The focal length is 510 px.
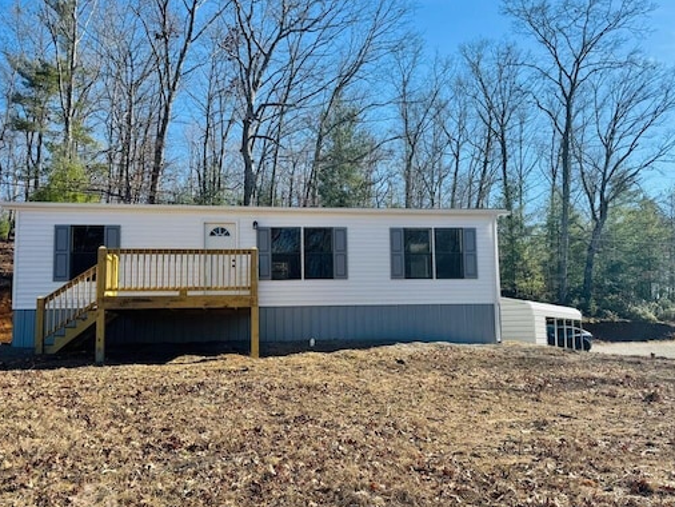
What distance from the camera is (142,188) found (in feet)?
61.9

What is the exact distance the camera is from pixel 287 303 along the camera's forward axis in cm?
1092

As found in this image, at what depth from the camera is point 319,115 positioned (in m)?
21.9

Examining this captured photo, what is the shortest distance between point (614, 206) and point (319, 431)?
81.7 feet

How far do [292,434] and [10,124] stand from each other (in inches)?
882

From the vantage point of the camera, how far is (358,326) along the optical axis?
1118 centimetres

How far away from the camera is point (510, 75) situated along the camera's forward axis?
26.0 m

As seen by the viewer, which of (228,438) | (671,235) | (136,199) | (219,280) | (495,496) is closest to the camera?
(495,496)

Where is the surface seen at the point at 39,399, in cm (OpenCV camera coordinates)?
(-349, 171, 582)

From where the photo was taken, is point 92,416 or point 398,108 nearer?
point 92,416

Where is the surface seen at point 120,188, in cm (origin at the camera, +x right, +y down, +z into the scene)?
(-802, -239, 1867)

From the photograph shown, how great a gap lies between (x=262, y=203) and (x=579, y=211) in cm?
1588

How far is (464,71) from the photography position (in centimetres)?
2663

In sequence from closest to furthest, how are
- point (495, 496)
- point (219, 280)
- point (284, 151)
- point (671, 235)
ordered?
point (495, 496) < point (219, 280) < point (284, 151) < point (671, 235)

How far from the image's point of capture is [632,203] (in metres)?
25.7

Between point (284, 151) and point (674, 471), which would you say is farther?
point (284, 151)

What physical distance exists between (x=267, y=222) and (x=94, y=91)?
1428cm

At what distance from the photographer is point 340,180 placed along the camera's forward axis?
21271 mm

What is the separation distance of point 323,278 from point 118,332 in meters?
4.47

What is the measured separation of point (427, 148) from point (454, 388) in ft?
68.1

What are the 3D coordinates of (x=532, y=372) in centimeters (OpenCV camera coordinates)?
(319, 195, 837)

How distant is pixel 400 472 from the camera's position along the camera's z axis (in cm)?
386
